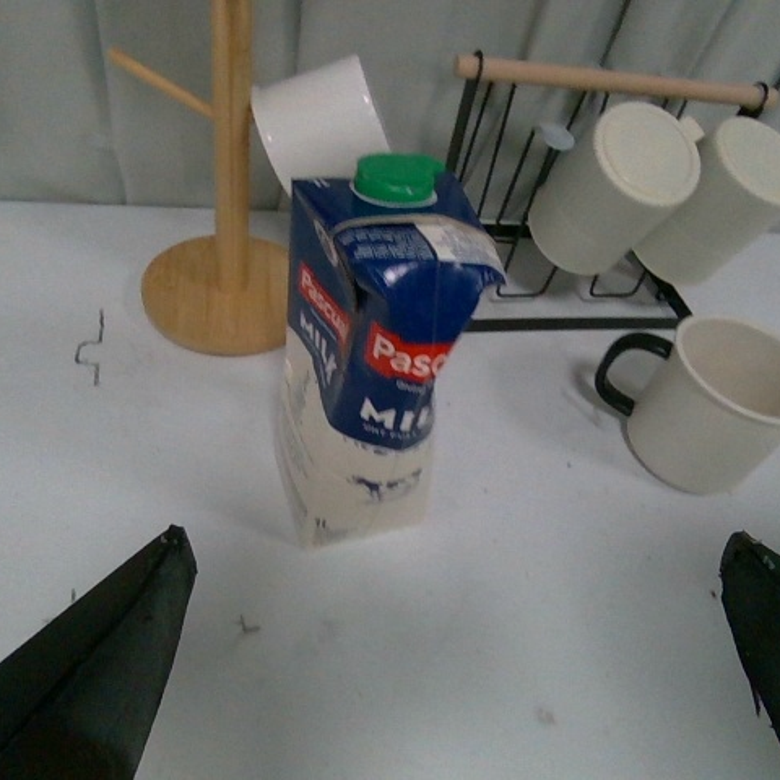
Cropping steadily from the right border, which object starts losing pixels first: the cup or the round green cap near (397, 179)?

the cup

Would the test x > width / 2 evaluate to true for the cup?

yes

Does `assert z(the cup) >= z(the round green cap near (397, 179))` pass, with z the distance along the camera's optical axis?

yes

